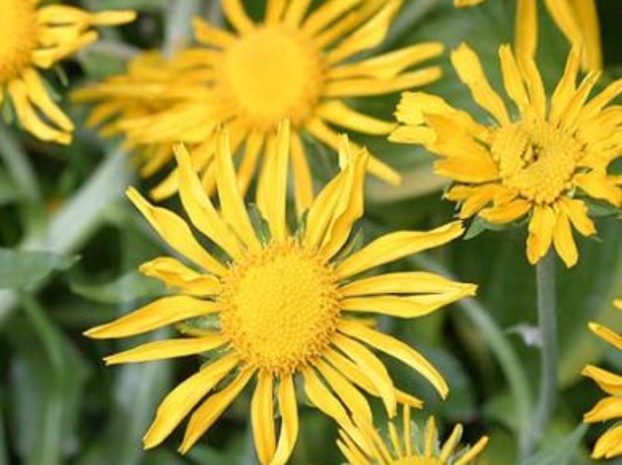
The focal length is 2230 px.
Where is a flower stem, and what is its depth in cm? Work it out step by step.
Position in the image: (545, 353)
Opposite edges: (527, 456), (551, 251)
Span in the image = sqrt((551 - 527)^2 + (456 - 251)^2) = 206 px
Physical span: about 3.5 cm
Depth = focal length * physical span / span in the image = 2230 * 3.5 / 206 = 37.9 cm
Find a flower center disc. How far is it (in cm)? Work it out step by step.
Position in the image: (279, 308)
Opposite edges: (266, 369), (294, 246)
Span in the image = sqrt((294 - 266)^2 + (369 - 246)^2) = 126 px
Physical span: about 2.1 cm
Depth = focal length * physical span / span in the image = 2230 * 2.1 / 126 = 37.2 cm
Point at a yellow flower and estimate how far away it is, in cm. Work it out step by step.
Position in the image: (279, 301)
Opposite edges: (86, 333), (472, 285)
Span in the image = sqrt((472 - 86)^2 + (333 - 285)^2) = 389 px
Physical span: about 6.5 cm
Depth = focal length * physical span / span in the image = 2230 * 6.5 / 389 = 37.3 cm
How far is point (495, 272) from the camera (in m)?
0.471
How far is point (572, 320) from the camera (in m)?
0.456
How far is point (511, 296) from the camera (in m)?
0.470
